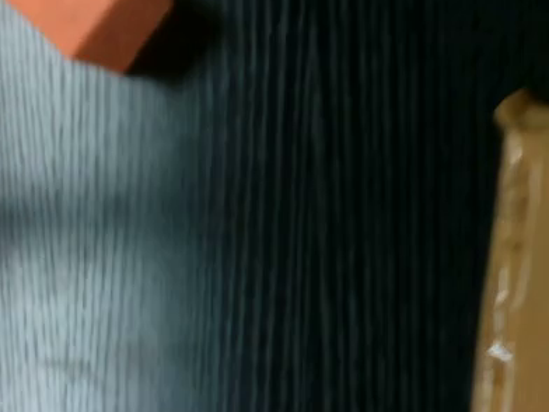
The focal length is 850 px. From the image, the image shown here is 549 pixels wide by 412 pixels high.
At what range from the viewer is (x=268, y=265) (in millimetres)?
310

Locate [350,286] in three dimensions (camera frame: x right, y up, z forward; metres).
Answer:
(0.027, -0.029, 0.301)

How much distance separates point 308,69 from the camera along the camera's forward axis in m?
0.31

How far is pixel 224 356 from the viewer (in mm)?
315

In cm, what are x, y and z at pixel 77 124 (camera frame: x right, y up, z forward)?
(-7.7, 3.2, 33.7)

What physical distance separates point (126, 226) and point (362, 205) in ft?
0.30

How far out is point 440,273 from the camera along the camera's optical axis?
0.957ft

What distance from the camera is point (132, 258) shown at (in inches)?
12.90

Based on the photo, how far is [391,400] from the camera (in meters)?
0.30

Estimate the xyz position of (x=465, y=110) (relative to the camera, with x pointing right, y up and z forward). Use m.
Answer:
(0.065, 0.032, 0.290)

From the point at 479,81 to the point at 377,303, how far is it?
83mm

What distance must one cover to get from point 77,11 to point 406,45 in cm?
11.4

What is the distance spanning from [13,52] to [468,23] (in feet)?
0.58

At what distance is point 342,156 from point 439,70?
44 millimetres

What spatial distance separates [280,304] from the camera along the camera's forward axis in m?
0.31

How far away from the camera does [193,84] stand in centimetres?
32.0

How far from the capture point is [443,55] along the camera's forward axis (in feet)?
0.96

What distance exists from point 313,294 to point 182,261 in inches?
2.05
